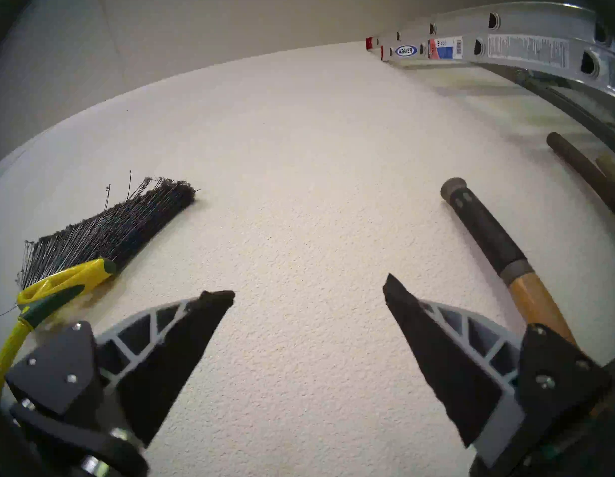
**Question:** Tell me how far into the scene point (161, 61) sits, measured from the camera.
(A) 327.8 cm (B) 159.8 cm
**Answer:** (B) 159.8 cm

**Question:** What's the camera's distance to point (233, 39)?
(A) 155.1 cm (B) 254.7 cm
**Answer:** (A) 155.1 cm

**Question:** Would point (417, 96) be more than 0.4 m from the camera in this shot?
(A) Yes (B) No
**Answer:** (A) Yes

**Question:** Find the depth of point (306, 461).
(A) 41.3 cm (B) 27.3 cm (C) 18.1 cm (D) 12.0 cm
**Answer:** (C) 18.1 cm

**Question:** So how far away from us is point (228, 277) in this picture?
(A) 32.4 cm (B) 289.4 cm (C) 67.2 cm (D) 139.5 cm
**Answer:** (A) 32.4 cm

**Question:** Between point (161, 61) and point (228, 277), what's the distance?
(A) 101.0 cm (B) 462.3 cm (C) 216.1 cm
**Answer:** (C) 216.1 cm

